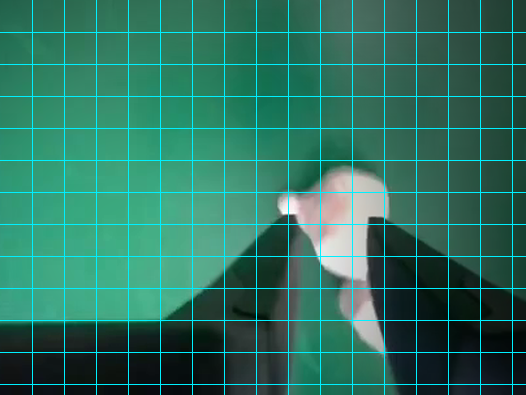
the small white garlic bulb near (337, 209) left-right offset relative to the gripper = Right: 0.4 cm.
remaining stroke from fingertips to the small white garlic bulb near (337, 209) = 2.8 cm.
